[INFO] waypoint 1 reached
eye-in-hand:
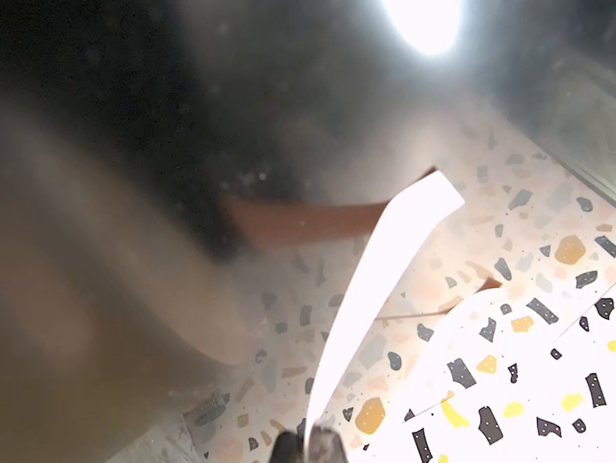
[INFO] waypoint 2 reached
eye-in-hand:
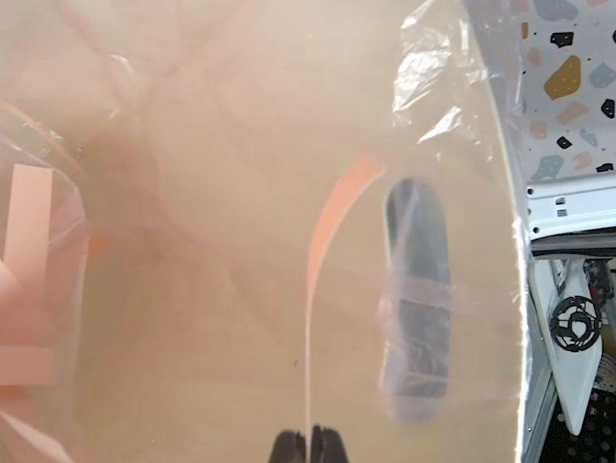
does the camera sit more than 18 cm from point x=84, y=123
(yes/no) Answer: Yes
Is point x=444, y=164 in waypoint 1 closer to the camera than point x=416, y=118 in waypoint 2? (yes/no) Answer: Yes
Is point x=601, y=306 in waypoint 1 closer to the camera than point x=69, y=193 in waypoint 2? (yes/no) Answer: No
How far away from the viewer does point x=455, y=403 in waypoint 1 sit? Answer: 83.4 cm
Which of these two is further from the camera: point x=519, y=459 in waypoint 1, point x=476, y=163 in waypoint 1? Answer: Point x=519, y=459 in waypoint 1
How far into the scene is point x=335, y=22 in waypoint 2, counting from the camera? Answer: 14.5 cm
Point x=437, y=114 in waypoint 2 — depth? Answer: 14.4 cm
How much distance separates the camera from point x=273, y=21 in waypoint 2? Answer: 15.6 cm
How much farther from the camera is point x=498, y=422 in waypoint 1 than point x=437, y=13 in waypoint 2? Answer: 68.4 cm
